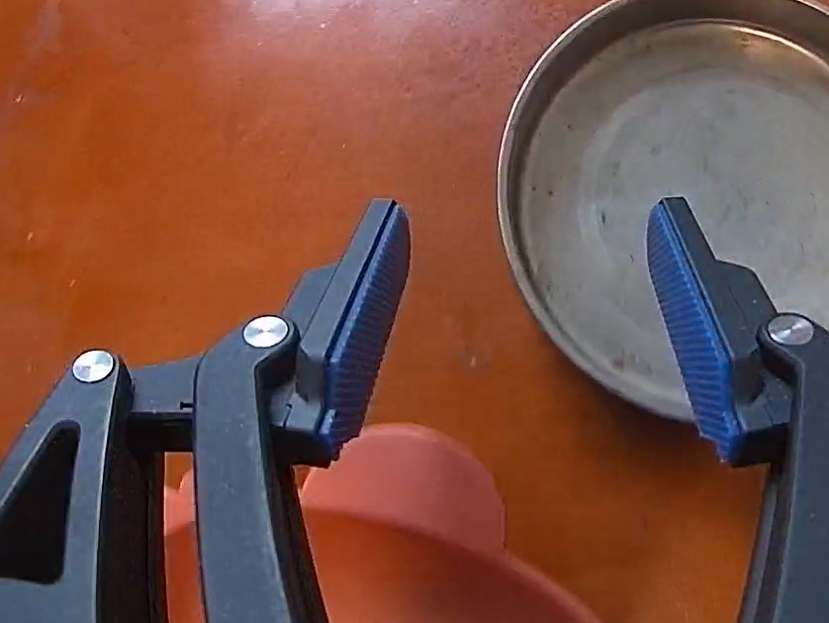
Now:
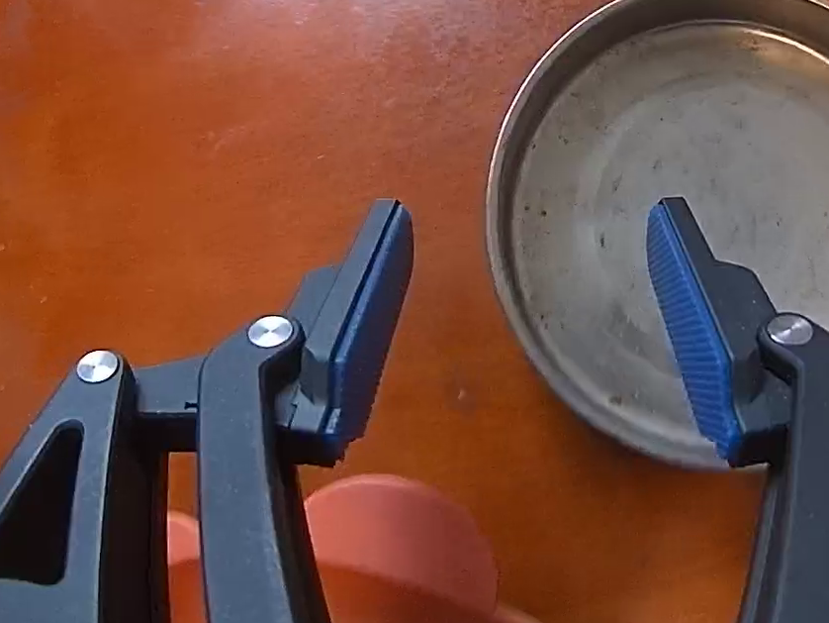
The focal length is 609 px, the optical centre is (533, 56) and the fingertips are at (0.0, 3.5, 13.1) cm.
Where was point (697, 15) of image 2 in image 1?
[690, 15]
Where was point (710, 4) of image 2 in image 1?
[701, 4]
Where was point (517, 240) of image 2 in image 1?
[526, 217]
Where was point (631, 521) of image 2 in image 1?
[636, 476]
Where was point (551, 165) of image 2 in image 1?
[556, 150]
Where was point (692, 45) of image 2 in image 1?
[686, 41]
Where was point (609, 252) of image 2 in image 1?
[610, 229]
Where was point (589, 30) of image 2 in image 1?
[586, 29]
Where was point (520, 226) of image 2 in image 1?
[528, 205]
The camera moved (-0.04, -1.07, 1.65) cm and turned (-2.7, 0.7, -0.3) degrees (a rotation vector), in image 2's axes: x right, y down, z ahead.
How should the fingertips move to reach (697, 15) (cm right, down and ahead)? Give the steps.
In image 1: (690, 15)
Lens distortion: small
Without the rotation = (690, 15) rotated by (2.7, -0.7, 0.3) degrees = (683, -13)
Shift in y = -13 - 15 = -28 px
Pixels from centre = -13 - 56 = -69 px
Depth = (focal length · move down - pixels from centre · move ahead) / shift = (609 · (-1.07) - (-69) · 1.65) / (-28) = (-651.63 - (-113.85)) / (-28) = -537.78 / (-28) = 19.2 cm
Right of the camera = (x - centre x) · depth / focal length = (697 - 533) · 19.2 / 609 = 5.2 cm
Down from the camera = (y - centre y) · depth / focal length = (15 - 56) · 19.2 / 609 = -1.3 cm
Offset = (right, down, depth) - fingertips = (5.2, -1.3, 19.2) - (0.0, 3.5, 13.1) = (5.2, -4.8, 6.1) cm
Would the fingertips close on that exact spot? no
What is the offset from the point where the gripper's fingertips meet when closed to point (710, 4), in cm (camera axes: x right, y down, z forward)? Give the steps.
In image 1: (701, 4)
Lens distortion: small
Without the rotation = (701, 4) rotated by (2.7, -0.7, 0.3) degrees = (694, -24)
Shift in y = -24 - 4 = -28 px
Pixels from centre = -24 - 56 = -80 px
Depth = (focal length · move down - pixels from centre · move ahead) / shift = (609 · (-1.07) - (-80) · 1.65) / (-28) = (-651.63 - (-132)) / (-28) = -519.63 / (-28) = 18.6 cm
Right of the camera ≈ 5.6 cm
Down from the camera ≈ -1.6 cm
Offset = (right, down, depth) - fingertips = (5.6, -1.6, 18.6) - (0.0, 3.5, 13.1) = (5.6, -5.1, 5.5) cm
Would the fingertips close on that exact spot? no
